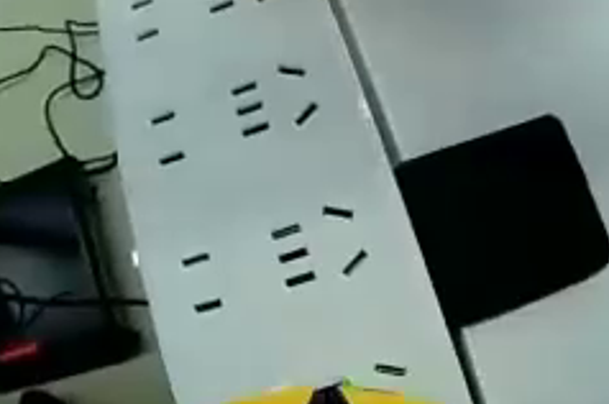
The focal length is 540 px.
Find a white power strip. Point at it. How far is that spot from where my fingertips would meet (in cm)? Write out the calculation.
Where the fingertips would meet: at (307, 346), depth ≈ 12.4 cm
White power strip: at (285, 274), depth ≈ 13.3 cm
Ahead = object depth - fingertip depth = 13.3 - 12.4 = 0.9 cm
Right of the fingertips ≈ -0.6 cm
Down from the fingertips ≈ -1.6 cm
Distance = √(ahead² + right² + down²) = √(0.9² + (-0.6)² + (-1.6)²) = 1.9 cm
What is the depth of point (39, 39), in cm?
103.5
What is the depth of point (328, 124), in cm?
14.4
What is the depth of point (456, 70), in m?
0.164
